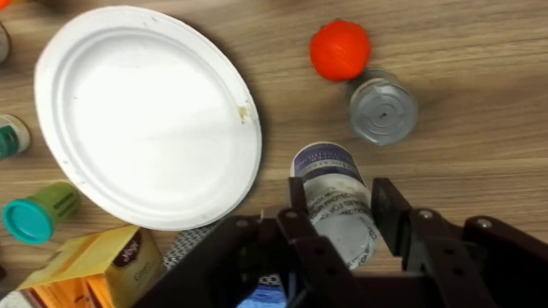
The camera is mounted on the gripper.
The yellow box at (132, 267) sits 0.34 meters from the camera.
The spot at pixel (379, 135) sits 0.23 meters from the camera.
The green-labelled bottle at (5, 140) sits 0.33 meters from the camera.
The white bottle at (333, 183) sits 0.18 meters from the camera.
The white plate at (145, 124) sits 0.33 meters from the camera.
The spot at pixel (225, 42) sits 0.29 meters from the camera.
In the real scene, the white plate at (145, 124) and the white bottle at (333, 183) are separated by 0.22 meters, point to point.
